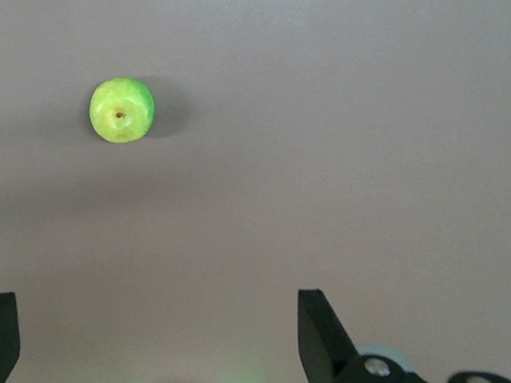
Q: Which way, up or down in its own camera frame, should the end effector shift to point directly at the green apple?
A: up
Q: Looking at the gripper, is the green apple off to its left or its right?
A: left
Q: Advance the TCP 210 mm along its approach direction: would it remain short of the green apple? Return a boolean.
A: true
